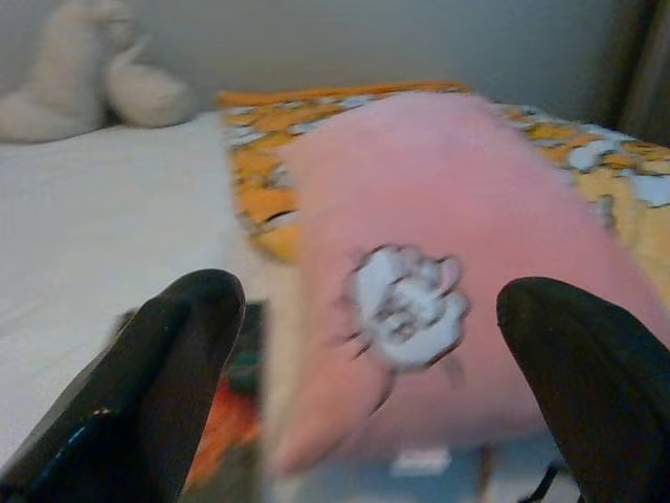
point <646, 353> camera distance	6.5 cm
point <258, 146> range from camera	89.5 cm
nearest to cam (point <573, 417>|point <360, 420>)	point <573, 417>
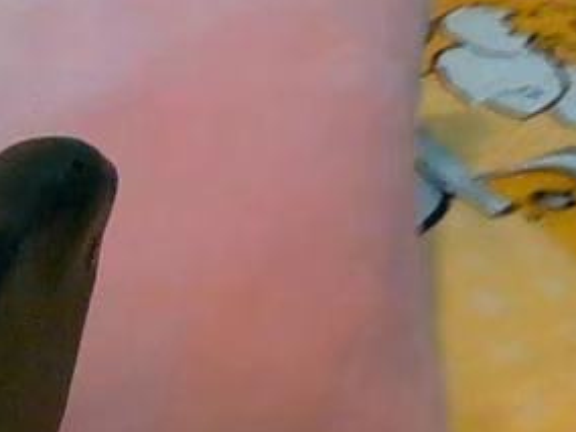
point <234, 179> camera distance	23.5 cm
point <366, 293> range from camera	23.0 cm
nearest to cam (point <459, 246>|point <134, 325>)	point <134, 325>
